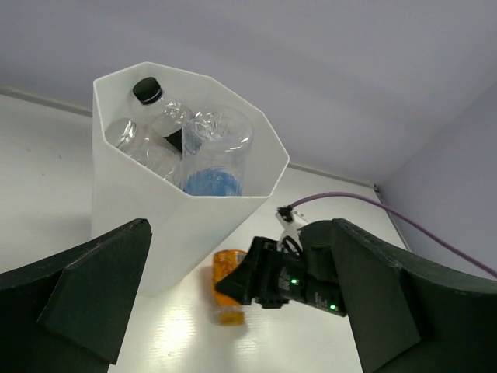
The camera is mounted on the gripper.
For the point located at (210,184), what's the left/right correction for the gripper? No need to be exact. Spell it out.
left by thirty-seven millimetres
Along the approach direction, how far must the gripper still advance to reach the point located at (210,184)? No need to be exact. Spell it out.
one hundred thirty-three millimetres
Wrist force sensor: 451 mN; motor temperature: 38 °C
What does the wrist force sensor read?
The wrist force sensor reads 451 mN.
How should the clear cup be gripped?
Grip it gently by its sides so the thin plastic isn't crushed.
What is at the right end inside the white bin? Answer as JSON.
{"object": "clear plastic cup"}
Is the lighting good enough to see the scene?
Yes, the scene is lit well enough to make out the objects, with a bright reflection on the white surface.
